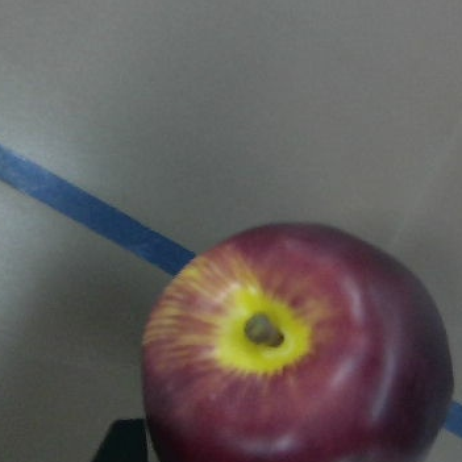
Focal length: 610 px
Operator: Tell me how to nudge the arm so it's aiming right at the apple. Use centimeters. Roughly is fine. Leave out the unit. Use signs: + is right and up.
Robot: [-1, 2]
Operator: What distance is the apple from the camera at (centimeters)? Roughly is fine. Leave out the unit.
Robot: 14
